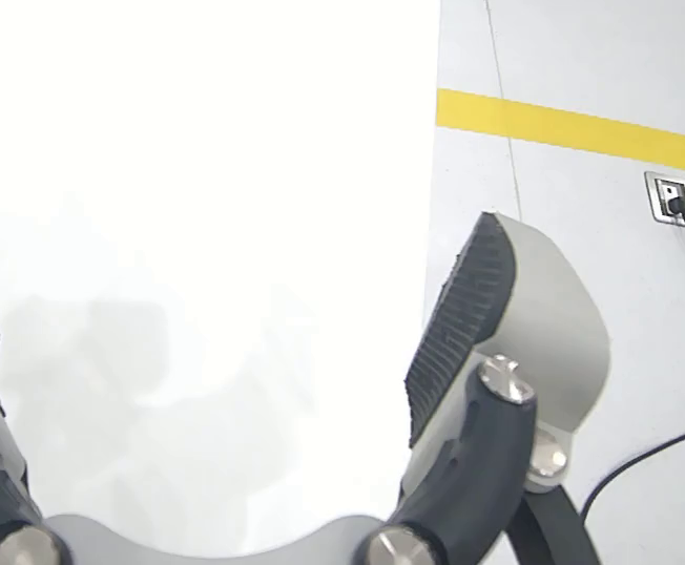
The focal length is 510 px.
1. Please tell me whether the point at column 665, row 505 or the point at column 193, row 280 is farther from the camera.
The point at column 665, row 505.
2. The point at column 471, row 439 and the point at column 193, row 280: distance?
16.8 cm.
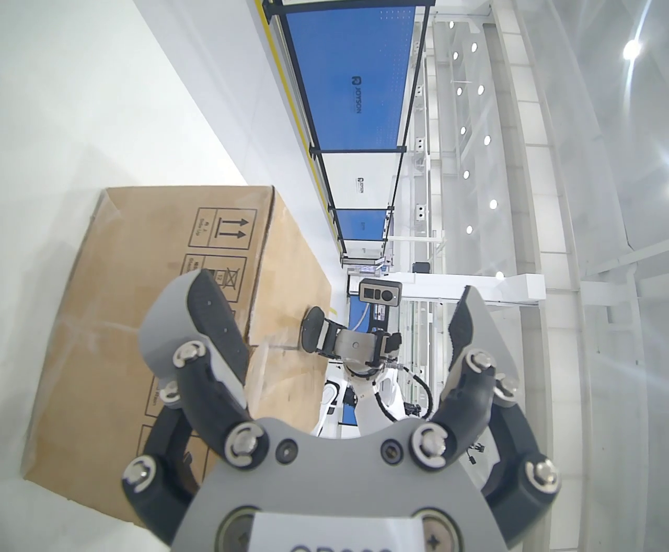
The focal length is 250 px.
3. Please tell me whether the point at column 195, row 20 or the point at column 336, row 239 is farther from the camera.
The point at column 336, row 239.
4. The point at column 334, row 398 and the point at column 335, row 78: distance?
282.9 cm.
